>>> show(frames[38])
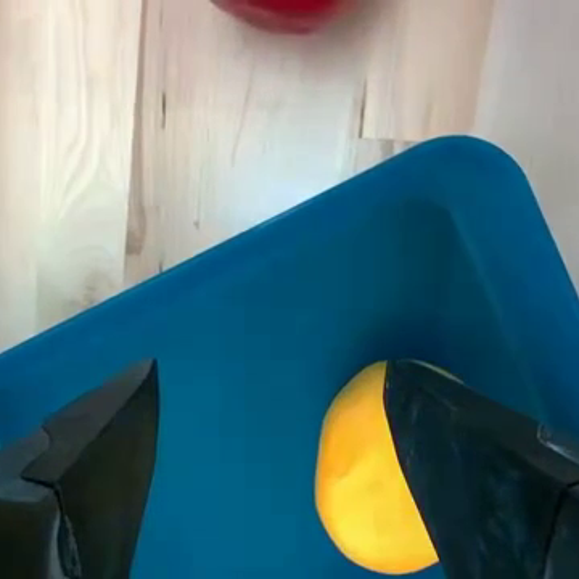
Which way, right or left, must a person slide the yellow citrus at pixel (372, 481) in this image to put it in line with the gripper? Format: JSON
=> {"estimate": "left"}
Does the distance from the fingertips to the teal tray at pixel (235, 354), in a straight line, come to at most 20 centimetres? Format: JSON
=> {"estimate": true}
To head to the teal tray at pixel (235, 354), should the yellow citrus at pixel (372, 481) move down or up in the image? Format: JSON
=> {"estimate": "up"}
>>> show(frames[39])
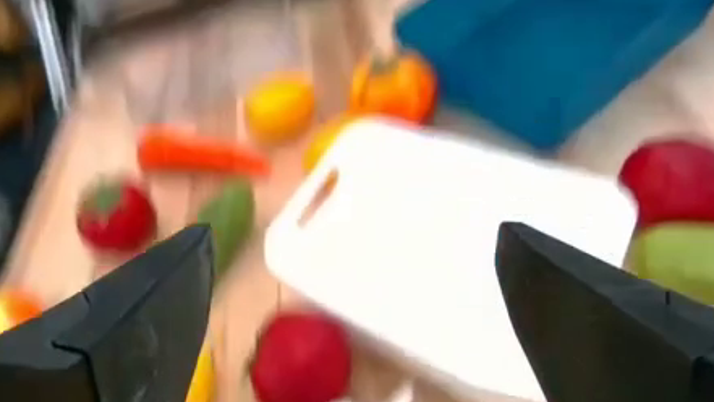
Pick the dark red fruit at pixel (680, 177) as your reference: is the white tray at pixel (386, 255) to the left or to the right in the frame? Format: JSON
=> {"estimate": "left"}
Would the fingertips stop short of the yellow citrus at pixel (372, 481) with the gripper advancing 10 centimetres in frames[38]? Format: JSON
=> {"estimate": false}
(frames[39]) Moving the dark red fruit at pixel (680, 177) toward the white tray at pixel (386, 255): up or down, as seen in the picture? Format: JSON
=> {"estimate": "down"}
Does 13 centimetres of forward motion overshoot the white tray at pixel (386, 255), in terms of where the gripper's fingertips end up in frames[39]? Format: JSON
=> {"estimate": false}
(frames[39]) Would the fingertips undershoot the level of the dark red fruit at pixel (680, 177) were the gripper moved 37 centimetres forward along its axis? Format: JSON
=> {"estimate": false}
